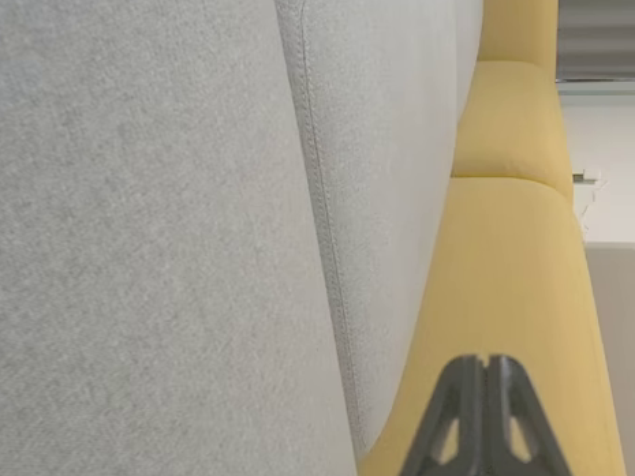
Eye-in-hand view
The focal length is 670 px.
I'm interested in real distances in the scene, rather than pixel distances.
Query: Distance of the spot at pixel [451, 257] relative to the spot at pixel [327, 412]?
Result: ~0.915 meters.
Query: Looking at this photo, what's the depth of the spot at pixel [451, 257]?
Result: ~1.315 meters.
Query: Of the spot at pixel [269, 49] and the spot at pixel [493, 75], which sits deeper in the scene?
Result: The spot at pixel [493, 75].
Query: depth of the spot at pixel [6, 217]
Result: ~0.187 meters.
